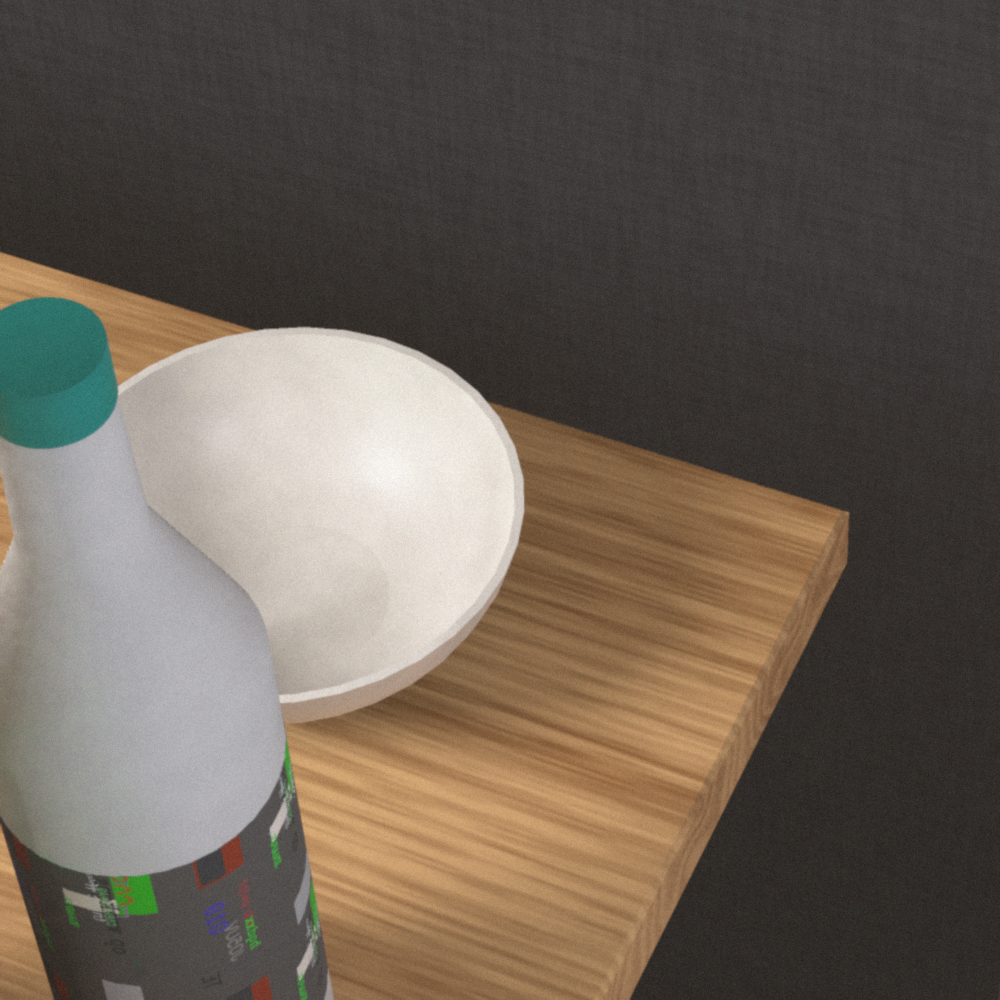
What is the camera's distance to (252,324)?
153.4 centimetres

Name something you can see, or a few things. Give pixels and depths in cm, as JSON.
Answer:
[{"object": "bottle", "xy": [134, 712], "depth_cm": 76.6}]

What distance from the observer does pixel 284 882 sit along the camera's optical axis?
843 mm

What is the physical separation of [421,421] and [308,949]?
0.23m

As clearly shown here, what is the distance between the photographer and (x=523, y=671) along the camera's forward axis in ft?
3.36

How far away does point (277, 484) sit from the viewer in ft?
3.51

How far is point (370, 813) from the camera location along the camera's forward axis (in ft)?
3.26

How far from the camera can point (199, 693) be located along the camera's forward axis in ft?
2.54

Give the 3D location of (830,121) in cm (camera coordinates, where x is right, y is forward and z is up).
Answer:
(12.9, 127.2, 14.8)

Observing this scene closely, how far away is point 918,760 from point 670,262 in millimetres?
319

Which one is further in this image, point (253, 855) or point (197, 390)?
point (197, 390)

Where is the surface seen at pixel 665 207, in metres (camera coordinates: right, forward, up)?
(0.069, 1.349, 0.121)

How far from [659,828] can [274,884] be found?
0.18 metres

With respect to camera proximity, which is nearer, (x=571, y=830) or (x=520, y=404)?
(x=571, y=830)

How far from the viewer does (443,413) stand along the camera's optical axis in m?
1.05

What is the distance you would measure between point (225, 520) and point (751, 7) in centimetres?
32.5

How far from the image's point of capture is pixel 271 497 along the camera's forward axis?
1.07 metres

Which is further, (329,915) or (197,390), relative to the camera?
(197,390)
